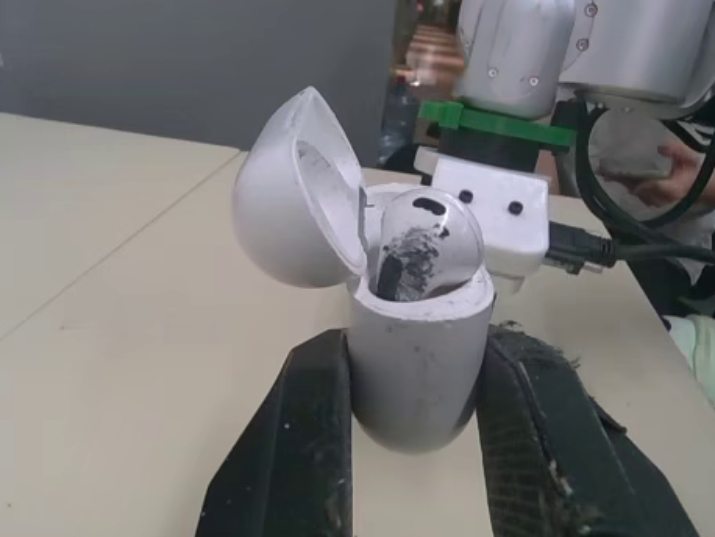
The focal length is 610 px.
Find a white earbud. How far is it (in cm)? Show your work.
Pixel: (431, 233)
Opposite edges: (430, 189), (430, 297)
Size in pixels = 297 - 189 = 108 px
True size ~ 1.5 cm
Distance from the camera = focal length * true size / size in pixels = 610 * 1.5 / 108 = 8.5 cm
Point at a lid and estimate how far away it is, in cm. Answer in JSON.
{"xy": [298, 197], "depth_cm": 7.4}
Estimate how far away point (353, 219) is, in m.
0.082
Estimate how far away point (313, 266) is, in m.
0.080
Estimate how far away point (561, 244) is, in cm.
29.3
